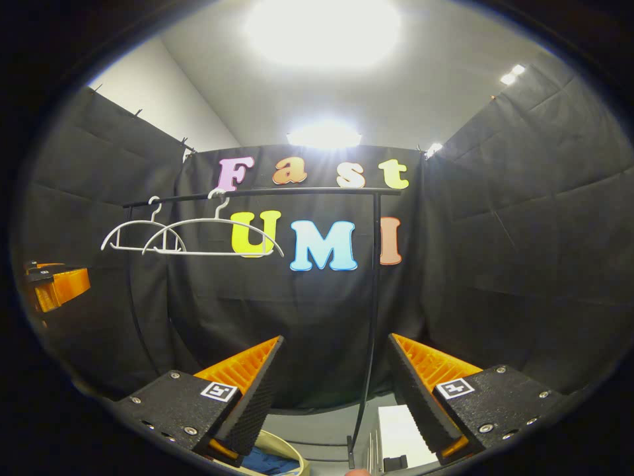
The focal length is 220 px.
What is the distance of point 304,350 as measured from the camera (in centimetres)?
98.3

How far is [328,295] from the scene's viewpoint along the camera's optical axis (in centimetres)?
105.5

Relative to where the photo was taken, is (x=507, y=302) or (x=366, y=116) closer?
(x=507, y=302)

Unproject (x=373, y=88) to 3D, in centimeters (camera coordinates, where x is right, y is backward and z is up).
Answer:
(53.6, -163.2, 179.5)

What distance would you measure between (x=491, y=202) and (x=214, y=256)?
1397 millimetres

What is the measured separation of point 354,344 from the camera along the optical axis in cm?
102.3

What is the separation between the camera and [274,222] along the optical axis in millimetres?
1187

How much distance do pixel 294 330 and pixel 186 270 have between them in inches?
29.07

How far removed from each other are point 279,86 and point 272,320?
235.8 centimetres

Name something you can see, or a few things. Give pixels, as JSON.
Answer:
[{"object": "hangers", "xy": [136, 222]}, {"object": "grey floor", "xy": [321, 432]}, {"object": "hamper", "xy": [289, 449]}]

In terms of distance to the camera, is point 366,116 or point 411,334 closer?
point 411,334

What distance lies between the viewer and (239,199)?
124.0 centimetres

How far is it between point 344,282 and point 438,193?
2.563 feet

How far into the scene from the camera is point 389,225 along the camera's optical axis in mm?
1123

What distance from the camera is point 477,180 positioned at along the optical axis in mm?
715

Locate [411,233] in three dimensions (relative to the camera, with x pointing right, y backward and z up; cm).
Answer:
(54.9, -114.5, 3.1)

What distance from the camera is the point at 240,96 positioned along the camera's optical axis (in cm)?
171.3

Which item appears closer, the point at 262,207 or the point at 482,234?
the point at 482,234
